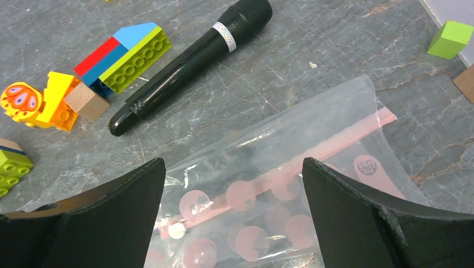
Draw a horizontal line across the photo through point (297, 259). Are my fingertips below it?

No

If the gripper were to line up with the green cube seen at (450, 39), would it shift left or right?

Right

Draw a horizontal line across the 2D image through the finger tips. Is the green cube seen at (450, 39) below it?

No

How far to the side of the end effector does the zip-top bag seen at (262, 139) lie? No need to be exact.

Right by 3 centimetres

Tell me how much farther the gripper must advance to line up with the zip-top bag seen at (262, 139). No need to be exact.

About 8 centimetres

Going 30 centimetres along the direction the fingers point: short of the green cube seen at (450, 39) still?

No

